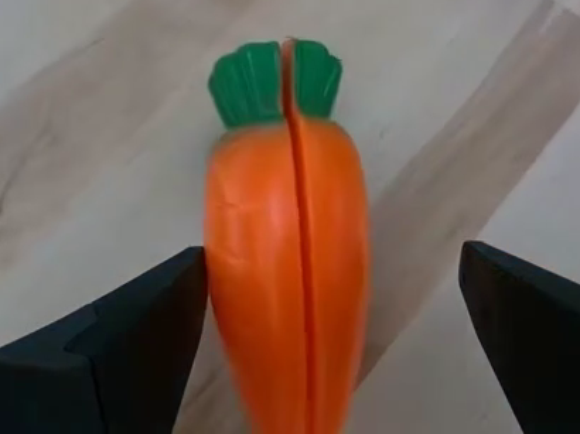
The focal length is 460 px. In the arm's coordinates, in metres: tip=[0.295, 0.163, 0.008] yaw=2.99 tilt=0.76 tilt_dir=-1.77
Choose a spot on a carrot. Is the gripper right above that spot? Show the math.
Carrot: pixel (289, 284)
Where the gripper would land: (332, 264)
Error right in the picture ≈ -0.011 m
Error up in the picture ≈ -0.009 m
Picture right, in the arm's axes = (cos(yaw), sin(yaw)) = (cos(2.99), sin(2.99)) = (-0.989, 0.151)
Picture up, in the arm's axes = (-sin(yaw), cos(yaw)) = (-0.151, -0.989)
Move = error right · picture right + error up · picture up = -0.011 · (-0.989, 0.151) + (-0.009) · (-0.151, -0.989) = (0.012, 0.007) m
Goal = tip + move = (0.295, 0.163) + (0.012, 0.007) = (0.307, 0.170) m
Length of the move = √(0.012² + 0.007²) = 0.014 m
Lined up (within 0.02 m)? 0.014 < 0.02, so yes
